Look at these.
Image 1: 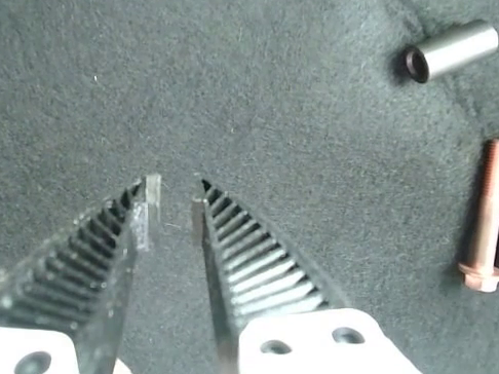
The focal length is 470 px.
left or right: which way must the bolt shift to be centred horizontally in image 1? left
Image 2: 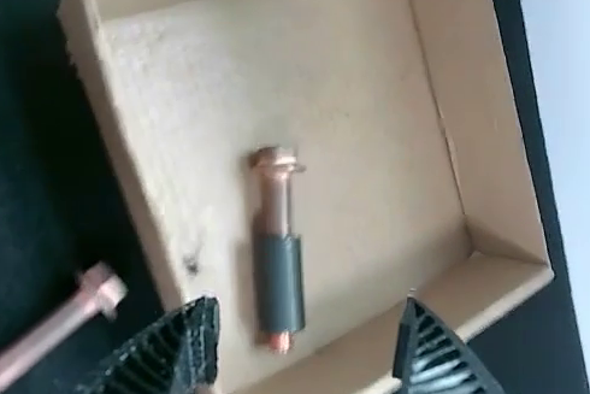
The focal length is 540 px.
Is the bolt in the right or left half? left
